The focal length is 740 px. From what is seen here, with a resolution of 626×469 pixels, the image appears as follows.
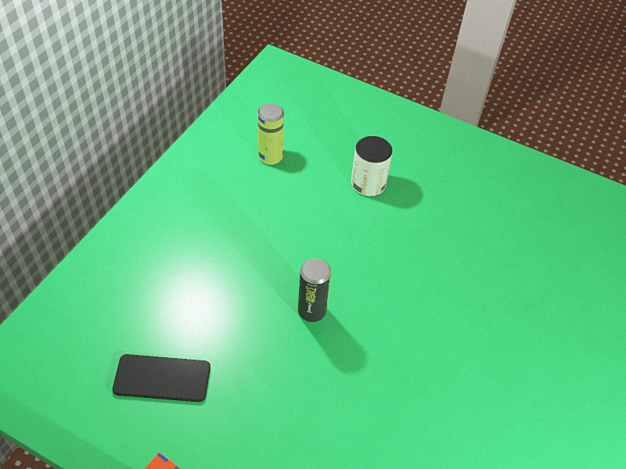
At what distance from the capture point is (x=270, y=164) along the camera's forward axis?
1.58 meters

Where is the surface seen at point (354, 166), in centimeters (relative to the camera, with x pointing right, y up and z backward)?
(8.5, 13.7, -150.8)

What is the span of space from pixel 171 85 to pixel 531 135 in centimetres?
138.1

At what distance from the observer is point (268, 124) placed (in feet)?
4.89

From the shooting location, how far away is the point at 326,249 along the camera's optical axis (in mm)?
1458

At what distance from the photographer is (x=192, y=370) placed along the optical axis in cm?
127.6

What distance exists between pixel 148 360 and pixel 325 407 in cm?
31.6

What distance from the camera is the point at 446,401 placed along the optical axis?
1.27 m

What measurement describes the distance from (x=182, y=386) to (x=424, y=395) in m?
0.41

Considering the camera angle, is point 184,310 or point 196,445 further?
point 184,310

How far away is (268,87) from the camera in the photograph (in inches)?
68.37

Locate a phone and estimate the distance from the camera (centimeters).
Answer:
[162,377], 126.4 centimeters

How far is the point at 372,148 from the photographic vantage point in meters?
1.48

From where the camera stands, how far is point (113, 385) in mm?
1251

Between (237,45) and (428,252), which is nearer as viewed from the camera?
(428,252)

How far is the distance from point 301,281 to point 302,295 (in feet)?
0.13

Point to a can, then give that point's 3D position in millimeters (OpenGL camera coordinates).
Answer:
[314, 289], at (2, -94, -1265)

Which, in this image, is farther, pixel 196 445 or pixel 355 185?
pixel 355 185

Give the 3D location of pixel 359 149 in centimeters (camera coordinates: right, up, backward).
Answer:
(9.2, 16.8, -147.6)
